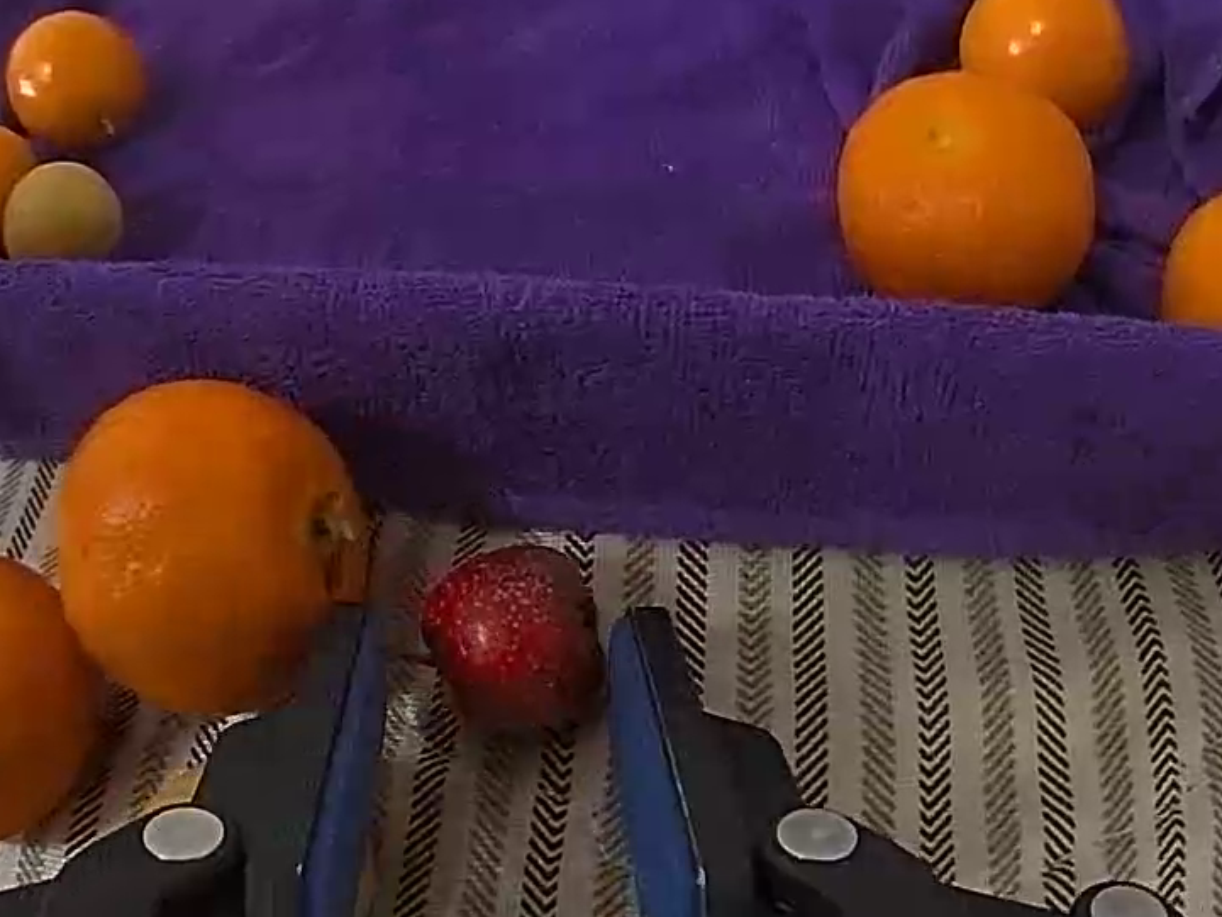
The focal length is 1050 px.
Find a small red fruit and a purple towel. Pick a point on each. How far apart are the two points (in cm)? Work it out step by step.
Small red fruit: pixel (516, 638), depth ≈ 11.8 cm
Purple towel: pixel (643, 405), depth ≈ 12.7 cm
Offset in the image plane ≈ 3.1 cm
Depth offset = 12.7 - 11.8 = 0.9 cm
Distance = sqrt(offset in the image plane^2 + depth offset^2) = sqrt(3.1^2 + 0.9^2) = 3.2 cm
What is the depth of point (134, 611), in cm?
11.8
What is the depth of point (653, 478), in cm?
13.5
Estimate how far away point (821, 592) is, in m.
0.13
